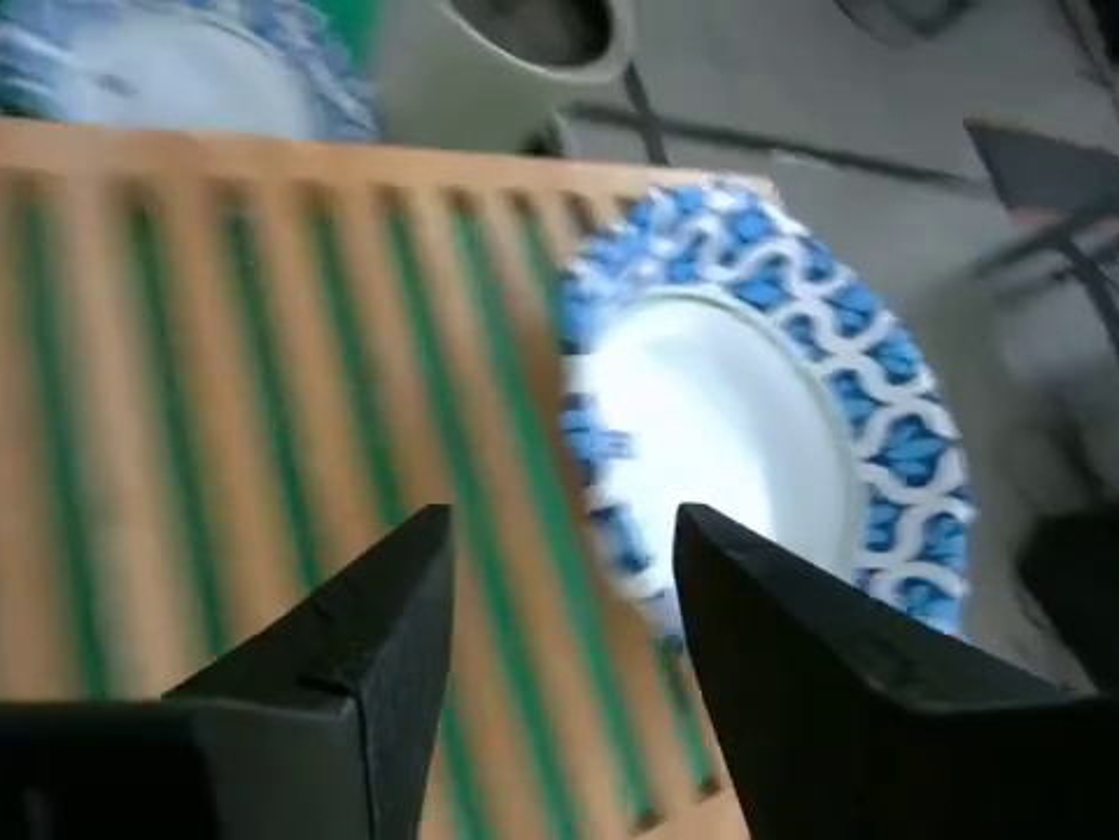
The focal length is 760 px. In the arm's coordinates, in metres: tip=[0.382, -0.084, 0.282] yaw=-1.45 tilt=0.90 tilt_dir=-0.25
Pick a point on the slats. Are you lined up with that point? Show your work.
Slats: pixel (511, 437)
Where the gripper would land if lowered vertically: (358, 665)
Gap right in the image: about 0.046 m
Gap up in the image: about 0.078 m
Image right, in the arm's axes = (cos(yaw), sin(yaw)) = (cos(-1.45), sin(-1.45)) = (0.121, -0.993)
Image up, in the arm's axes = (-sin(yaw), cos(yaw)) = (0.993, 0.121)
Move = gap right * image right + gap up * image up = 0.046 * (0.121, -0.993) + 0.078 * (0.993, 0.121) = (0.083, -0.036) m
Target = tip + move = (0.382, -0.084) + (0.083, -0.036) = (0.465, -0.120) m
Distance to move = sqrt(0.083^2 + (-0.036)^2) = 0.090 m
Lined up (within 0.02 m)? 0.090 >= 0.02, so no
